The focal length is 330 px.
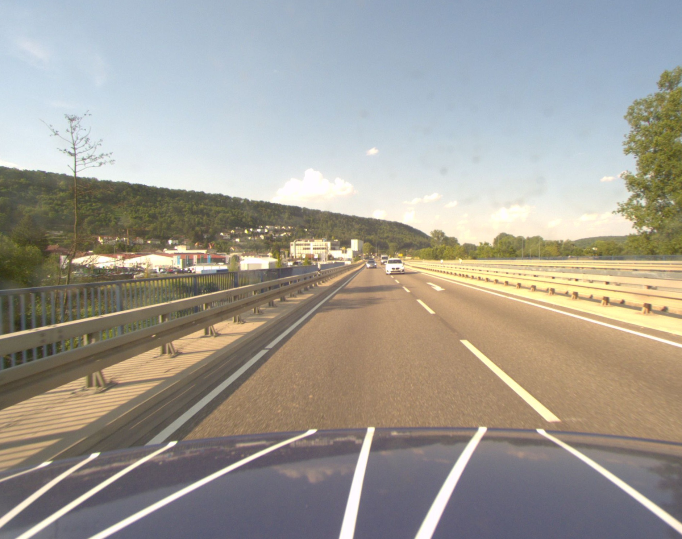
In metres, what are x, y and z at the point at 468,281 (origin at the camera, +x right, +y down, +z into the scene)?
(7.32, 0.71, 18.16)

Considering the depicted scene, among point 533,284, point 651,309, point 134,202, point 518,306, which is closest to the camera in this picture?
point 651,309

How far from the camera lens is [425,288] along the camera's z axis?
15.7 meters

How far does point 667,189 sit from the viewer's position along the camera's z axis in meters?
46.8

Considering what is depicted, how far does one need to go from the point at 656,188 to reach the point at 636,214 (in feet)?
16.1

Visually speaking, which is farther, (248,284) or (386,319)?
(248,284)

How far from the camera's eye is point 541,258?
31.6m

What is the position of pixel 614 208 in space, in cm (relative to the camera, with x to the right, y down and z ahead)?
(5229, -1161, 5785)

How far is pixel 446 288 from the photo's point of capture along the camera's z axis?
15.5m

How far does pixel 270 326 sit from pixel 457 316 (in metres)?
4.74

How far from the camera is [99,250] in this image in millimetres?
16679

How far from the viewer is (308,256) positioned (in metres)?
60.7

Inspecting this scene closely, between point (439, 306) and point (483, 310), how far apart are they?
5.07ft

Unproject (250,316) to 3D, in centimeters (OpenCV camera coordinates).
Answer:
(-246, 133, 957)

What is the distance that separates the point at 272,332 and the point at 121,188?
15.7 meters

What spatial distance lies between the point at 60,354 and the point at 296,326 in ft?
17.3

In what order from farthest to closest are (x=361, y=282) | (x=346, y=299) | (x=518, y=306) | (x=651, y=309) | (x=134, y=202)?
(x=361, y=282) > (x=134, y=202) > (x=346, y=299) > (x=518, y=306) > (x=651, y=309)

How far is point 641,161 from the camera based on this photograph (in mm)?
48999

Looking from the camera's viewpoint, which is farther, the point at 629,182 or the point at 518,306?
the point at 629,182

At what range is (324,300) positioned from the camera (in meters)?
13.8

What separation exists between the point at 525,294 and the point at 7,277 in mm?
18994

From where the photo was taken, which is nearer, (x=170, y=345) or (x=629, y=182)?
(x=170, y=345)

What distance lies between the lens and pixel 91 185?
59.4 feet
